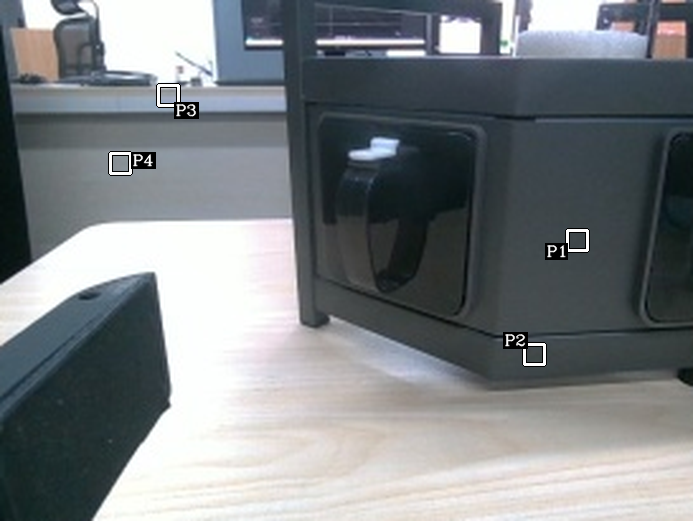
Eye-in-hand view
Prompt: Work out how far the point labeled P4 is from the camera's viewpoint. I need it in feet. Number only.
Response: 5.2

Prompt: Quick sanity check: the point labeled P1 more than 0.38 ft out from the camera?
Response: yep

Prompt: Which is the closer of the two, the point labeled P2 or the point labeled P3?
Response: point labeled P2

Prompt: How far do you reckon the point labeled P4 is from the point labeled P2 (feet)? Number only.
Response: 5.3

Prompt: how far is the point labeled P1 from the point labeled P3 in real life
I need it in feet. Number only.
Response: 5.1

